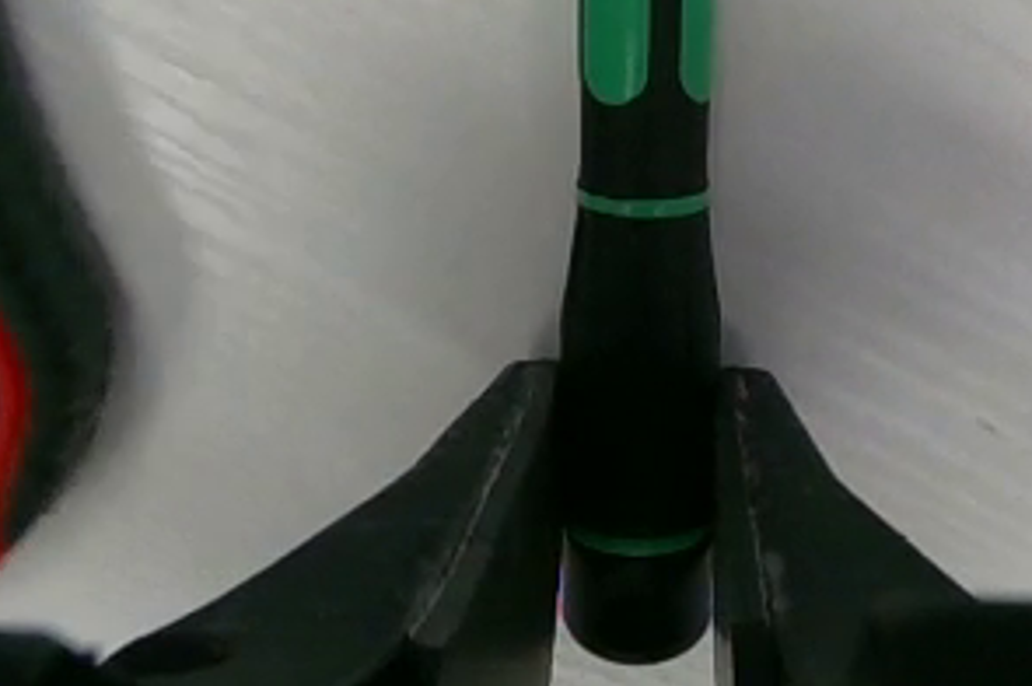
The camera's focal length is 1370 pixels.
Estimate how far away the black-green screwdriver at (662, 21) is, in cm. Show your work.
Real size ≈ 1.2 cm
Opposite edges: (578, 18), (710, 24)
Size in the image = √((710 - 578)² + (24 - 18)²) = 132 px
Depth = focal length × real size / size in the image = 1370 × 1.2 / 132 = 12.5 cm
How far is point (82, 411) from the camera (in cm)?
13.6
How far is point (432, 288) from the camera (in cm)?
14.3
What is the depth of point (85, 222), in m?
0.138
